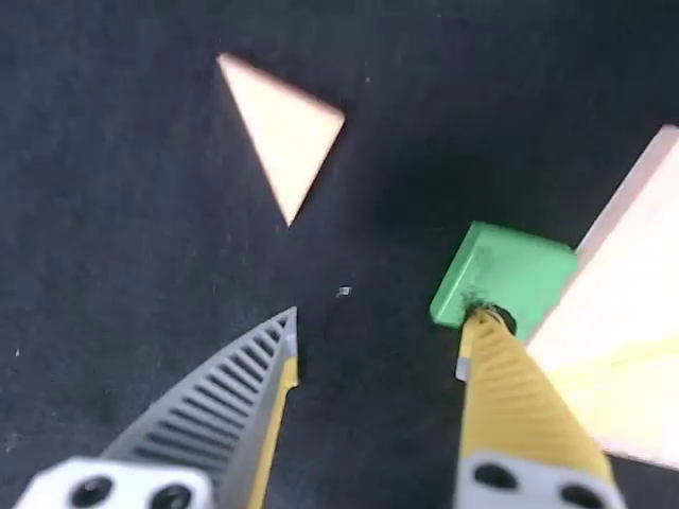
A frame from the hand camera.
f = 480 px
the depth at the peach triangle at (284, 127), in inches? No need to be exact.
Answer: 5 inches
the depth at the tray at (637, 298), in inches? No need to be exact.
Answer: 6 inches
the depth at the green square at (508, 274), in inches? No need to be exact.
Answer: 6 inches
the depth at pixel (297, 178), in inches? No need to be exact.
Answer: 5 inches
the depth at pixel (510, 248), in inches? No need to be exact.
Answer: 5 inches
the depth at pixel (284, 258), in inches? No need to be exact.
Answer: 6 inches
